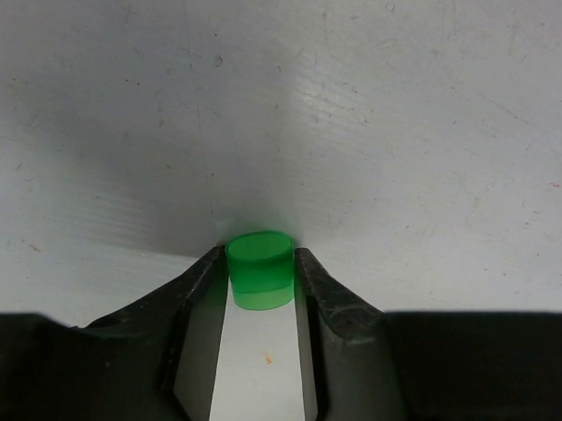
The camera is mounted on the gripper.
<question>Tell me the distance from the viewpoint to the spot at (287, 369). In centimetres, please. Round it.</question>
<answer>Close to 23 centimetres.</answer>
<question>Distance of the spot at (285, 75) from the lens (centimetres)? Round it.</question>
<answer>It's roughly 11 centimetres from the lens.</answer>
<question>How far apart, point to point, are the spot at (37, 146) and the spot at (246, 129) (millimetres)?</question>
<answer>Roughly 64 millimetres in a straight line.</answer>
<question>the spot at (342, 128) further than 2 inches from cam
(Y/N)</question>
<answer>Y</answer>
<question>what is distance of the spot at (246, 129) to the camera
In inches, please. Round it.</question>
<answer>It's about 5 inches away.</answer>
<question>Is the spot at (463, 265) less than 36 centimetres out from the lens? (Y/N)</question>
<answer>Y</answer>
